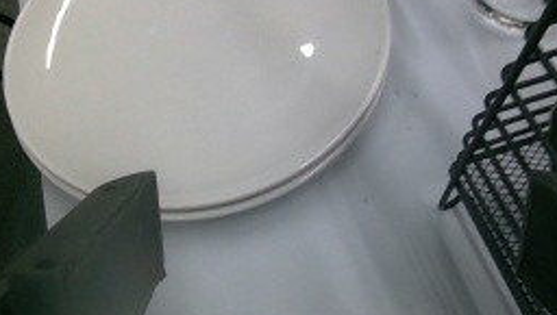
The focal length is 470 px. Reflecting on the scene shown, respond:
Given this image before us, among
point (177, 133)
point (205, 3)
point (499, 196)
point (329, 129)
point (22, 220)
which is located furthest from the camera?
point (22, 220)

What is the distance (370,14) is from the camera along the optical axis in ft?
0.803

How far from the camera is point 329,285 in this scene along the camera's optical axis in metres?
0.208

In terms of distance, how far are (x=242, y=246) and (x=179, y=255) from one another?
30 mm

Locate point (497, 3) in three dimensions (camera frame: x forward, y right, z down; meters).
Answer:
(0.247, 0.116, -0.082)

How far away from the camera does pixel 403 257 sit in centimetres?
20.9

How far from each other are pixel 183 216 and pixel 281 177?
0.151 ft

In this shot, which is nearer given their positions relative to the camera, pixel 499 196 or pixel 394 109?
pixel 499 196

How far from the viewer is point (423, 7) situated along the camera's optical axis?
271mm

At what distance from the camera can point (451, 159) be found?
22.8 cm

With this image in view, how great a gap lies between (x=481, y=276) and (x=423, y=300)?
1.12 inches

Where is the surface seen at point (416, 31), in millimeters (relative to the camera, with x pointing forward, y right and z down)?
(264, 78, -71)

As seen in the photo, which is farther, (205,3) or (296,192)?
(205,3)

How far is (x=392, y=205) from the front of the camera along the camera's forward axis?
221mm

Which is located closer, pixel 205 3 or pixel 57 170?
pixel 57 170

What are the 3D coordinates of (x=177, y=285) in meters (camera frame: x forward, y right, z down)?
(0.215, -0.046, 0.058)

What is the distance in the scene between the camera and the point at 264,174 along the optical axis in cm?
20.6

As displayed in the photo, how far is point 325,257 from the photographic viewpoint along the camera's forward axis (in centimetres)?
21.3

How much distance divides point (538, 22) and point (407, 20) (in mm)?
166

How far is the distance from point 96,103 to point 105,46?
0.124 ft

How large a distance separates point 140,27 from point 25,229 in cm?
19.6

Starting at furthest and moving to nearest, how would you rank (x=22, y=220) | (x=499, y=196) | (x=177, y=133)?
(x=22, y=220) → (x=177, y=133) → (x=499, y=196)

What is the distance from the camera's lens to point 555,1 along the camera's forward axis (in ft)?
0.342
